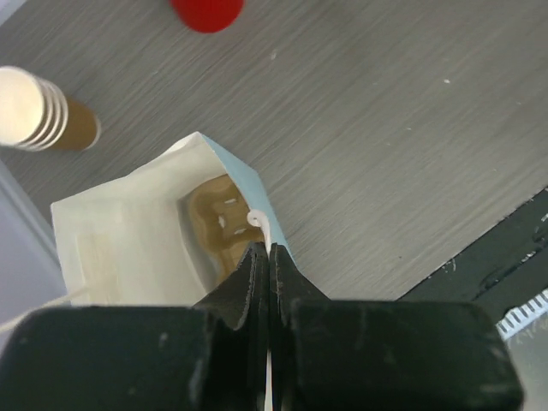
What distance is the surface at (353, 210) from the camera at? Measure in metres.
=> 0.467m
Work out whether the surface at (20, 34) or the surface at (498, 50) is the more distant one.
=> the surface at (20, 34)
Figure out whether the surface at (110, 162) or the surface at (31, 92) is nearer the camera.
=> the surface at (31, 92)
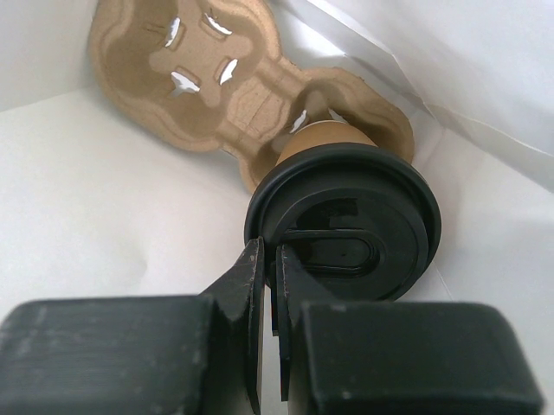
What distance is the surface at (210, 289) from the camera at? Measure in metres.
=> 0.090m
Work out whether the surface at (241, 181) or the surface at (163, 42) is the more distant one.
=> the surface at (241, 181)
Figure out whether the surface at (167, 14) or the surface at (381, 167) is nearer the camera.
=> the surface at (381, 167)
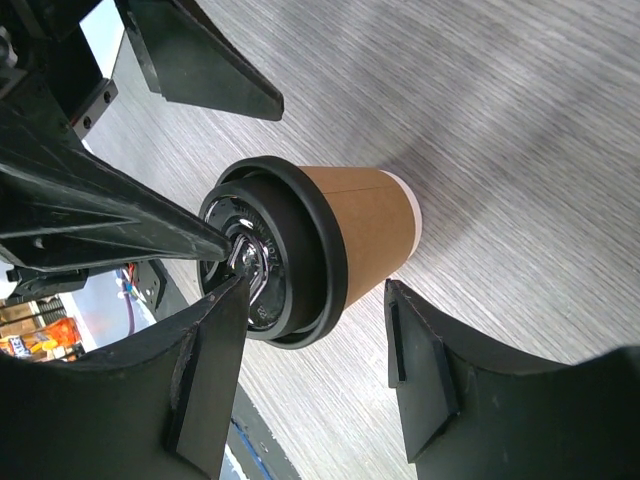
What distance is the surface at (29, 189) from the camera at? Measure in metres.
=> 0.131m
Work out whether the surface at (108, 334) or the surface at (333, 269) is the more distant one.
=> the surface at (108, 334)
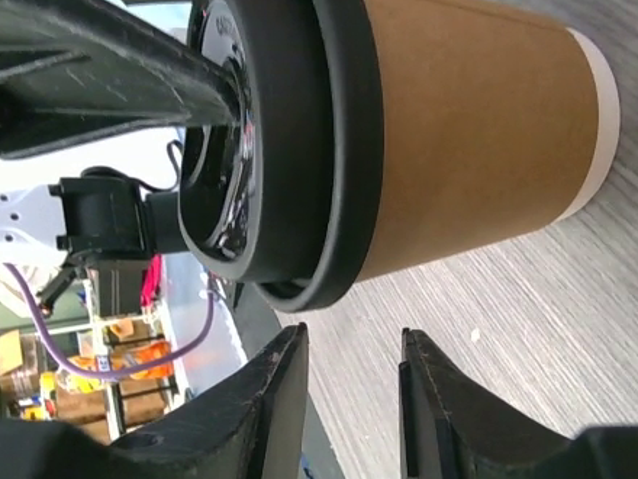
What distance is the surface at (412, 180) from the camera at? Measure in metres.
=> 0.116m
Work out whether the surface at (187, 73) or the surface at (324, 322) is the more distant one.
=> the surface at (324, 322)
